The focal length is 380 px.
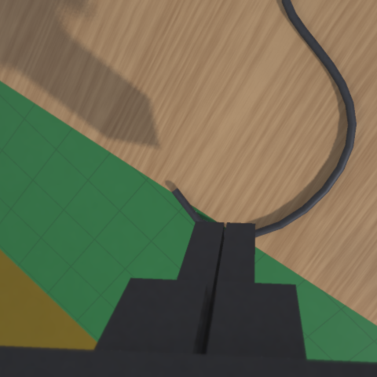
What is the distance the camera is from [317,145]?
172 mm

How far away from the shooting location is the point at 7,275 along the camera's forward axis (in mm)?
656

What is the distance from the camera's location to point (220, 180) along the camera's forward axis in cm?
19.0

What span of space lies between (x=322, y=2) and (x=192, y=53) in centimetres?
6.2

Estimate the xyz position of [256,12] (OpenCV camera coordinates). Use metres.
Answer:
(0.030, -0.079, 0.169)

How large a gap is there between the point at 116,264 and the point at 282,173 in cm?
10.5

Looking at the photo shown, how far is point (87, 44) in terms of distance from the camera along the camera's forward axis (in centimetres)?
19.7

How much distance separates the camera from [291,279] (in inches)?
7.43

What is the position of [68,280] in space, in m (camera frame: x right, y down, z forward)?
(-0.067, 0.053, 0.230)

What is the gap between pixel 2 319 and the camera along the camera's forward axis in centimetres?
59.3

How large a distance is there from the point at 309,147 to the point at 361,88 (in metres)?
0.034

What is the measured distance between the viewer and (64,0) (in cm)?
19.6

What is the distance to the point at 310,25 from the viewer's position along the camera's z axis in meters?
0.163

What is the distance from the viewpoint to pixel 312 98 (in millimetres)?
168

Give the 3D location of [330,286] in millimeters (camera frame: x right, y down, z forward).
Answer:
(70, 49, 183)
